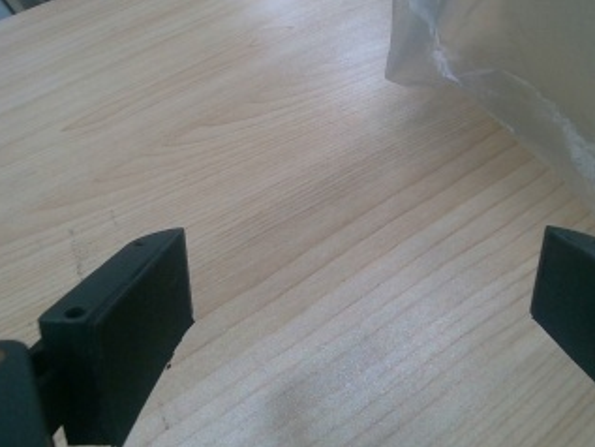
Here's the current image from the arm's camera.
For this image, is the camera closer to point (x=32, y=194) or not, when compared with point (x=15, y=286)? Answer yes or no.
No.
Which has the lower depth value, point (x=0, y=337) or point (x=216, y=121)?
Point (x=0, y=337).
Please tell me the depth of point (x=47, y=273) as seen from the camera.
18.9 cm.
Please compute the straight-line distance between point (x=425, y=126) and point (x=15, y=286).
20.5 cm.
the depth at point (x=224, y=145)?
21.6 cm.
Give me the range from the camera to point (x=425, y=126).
20.0 cm.
